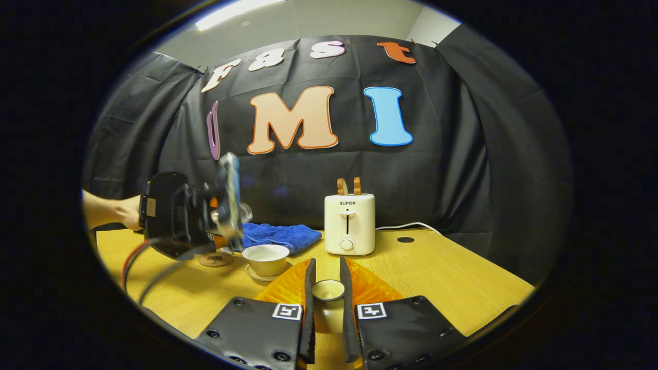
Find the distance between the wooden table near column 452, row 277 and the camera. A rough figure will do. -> 8 inches
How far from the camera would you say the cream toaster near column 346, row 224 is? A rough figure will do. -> 15 inches
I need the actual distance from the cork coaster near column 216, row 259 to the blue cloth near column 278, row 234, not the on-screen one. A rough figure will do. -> 8 inches
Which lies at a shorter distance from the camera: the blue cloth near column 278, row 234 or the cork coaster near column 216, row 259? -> the cork coaster
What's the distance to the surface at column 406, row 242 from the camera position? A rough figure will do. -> 18 inches
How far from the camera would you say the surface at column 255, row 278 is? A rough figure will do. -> 9 inches
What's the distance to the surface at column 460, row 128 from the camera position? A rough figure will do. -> 19 inches
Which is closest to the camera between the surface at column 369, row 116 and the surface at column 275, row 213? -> the surface at column 369, row 116
